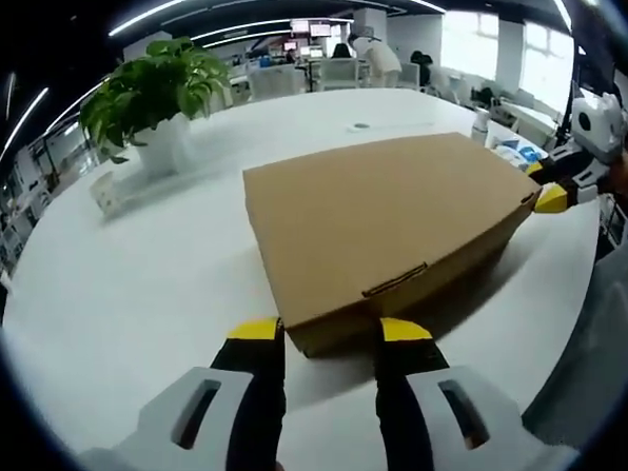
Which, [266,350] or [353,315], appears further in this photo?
[353,315]

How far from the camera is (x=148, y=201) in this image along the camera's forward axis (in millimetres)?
357

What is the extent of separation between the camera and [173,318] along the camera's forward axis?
191 mm

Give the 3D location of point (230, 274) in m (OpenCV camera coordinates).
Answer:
(-0.091, 0.043, 0.229)

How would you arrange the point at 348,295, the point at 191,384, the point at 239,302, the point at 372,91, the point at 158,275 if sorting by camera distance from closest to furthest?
the point at 191,384 < the point at 348,295 < the point at 239,302 < the point at 158,275 < the point at 372,91

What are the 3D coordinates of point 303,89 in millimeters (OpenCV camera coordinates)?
(-120, -1468, 1906)

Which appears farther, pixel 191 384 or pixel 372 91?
pixel 372 91

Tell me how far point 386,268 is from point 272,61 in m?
5.64

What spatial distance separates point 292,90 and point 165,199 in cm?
192.6

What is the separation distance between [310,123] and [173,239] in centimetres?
45.0

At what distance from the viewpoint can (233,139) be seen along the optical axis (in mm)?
521

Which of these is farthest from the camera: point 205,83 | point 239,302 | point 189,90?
point 205,83

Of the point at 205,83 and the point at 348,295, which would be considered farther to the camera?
the point at 205,83

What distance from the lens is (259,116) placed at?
658 mm

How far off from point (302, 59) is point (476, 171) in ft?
11.57

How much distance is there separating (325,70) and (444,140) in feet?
8.75

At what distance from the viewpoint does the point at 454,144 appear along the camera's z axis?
211mm

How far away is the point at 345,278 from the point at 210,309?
0.523 feet

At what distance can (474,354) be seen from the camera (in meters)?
0.14

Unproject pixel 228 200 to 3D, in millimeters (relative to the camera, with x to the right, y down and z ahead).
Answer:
(-132, -52, 324)

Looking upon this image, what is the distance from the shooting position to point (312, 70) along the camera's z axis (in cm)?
275.3

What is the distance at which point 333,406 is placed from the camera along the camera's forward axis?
0.13m

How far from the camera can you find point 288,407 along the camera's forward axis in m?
0.14
